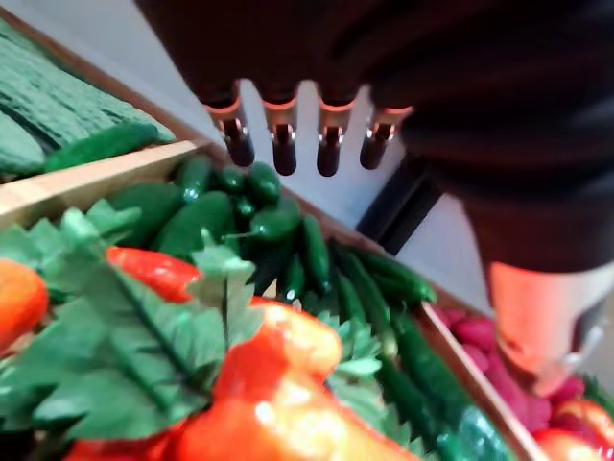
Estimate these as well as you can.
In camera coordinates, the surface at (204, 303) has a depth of 2.7 inches.
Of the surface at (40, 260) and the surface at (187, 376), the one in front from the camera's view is the surface at (187, 376).
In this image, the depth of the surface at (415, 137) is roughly 2.8 inches.
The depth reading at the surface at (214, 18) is 2.1 inches.
